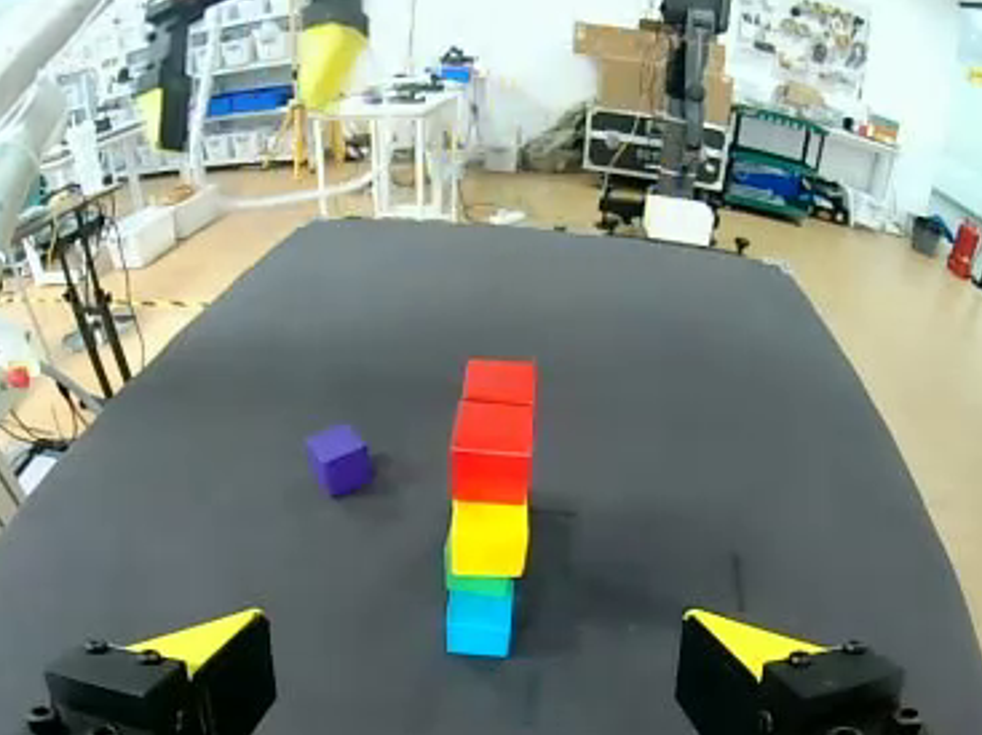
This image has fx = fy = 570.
Test: the red cube @ (493, 434) width greater than 1 centimetre?
Yes

open gripper how much for the centred yellow cube @ (488, 533) in centimetres?
About 3 centimetres

Which is the more faraway one, the purple cube @ (338, 455) or the centred yellow cube @ (488, 533)?
The purple cube

Depth to the red cube @ (493, 434), please. Report lengths in centimetres.
About 22 centimetres

How far apart, point to point, are the centred yellow cube @ (488, 533) and the purple cube @ (338, 455) in centimetres?
About 14 centimetres

